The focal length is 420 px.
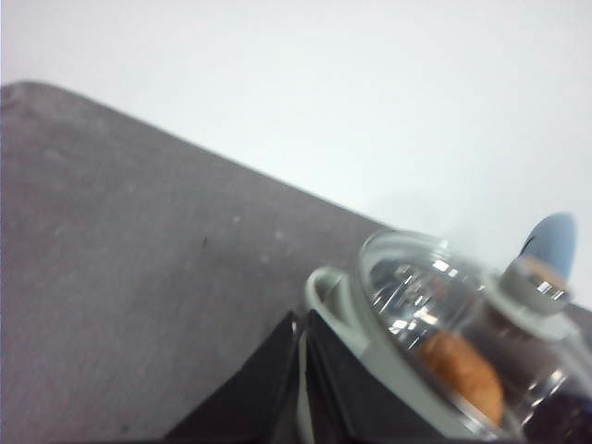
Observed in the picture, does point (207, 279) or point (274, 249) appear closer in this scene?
point (207, 279)

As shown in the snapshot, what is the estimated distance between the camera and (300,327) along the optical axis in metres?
0.12

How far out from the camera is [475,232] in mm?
861

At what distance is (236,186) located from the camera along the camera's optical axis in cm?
68.6

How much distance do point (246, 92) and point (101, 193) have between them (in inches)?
12.33

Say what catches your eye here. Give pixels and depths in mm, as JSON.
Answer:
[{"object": "orange-brown potato", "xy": [464, 375], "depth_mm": 338}, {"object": "steamer", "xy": [338, 296], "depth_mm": 320}]

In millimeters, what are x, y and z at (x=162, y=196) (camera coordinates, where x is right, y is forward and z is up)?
(-194, 560, 33)

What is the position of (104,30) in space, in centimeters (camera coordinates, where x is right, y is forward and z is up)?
(-31.9, 66.3, 29.9)

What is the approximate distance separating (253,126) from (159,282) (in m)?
0.40

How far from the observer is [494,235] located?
2.841 ft

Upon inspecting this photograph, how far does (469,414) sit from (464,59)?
619 millimetres

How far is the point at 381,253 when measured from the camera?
38.0cm

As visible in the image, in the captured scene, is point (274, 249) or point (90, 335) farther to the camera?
point (274, 249)

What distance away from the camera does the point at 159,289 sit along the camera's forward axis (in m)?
0.41

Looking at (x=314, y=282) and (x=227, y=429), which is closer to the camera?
(x=227, y=429)

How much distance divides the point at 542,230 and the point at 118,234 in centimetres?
51.9

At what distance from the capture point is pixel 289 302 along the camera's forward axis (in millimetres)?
487

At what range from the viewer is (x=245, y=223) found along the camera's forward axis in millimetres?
598
